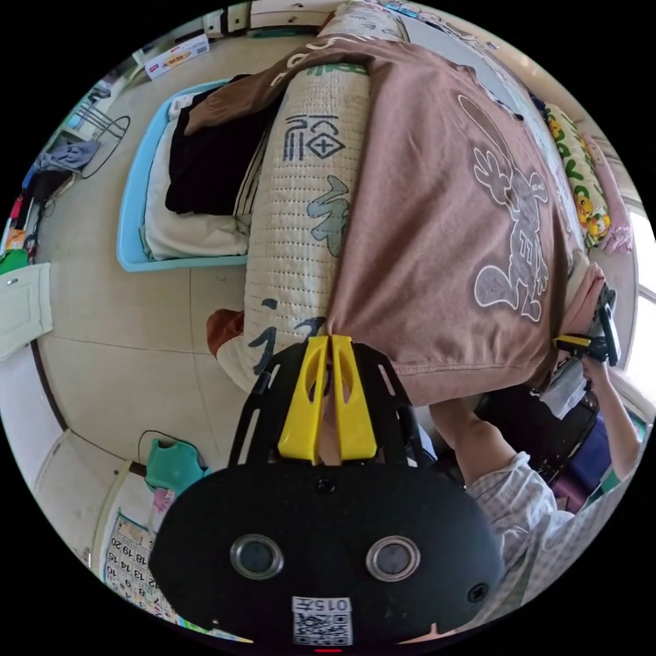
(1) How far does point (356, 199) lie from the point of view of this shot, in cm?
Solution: 13.1 centimeters
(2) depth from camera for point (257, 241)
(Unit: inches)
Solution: 6.2 inches
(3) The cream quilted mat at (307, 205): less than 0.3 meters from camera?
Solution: yep
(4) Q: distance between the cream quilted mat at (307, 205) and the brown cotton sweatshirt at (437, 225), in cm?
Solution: 11.8 centimeters
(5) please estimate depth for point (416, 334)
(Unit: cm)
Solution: 17.4 centimeters
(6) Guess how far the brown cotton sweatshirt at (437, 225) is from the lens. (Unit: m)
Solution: 0.144 meters
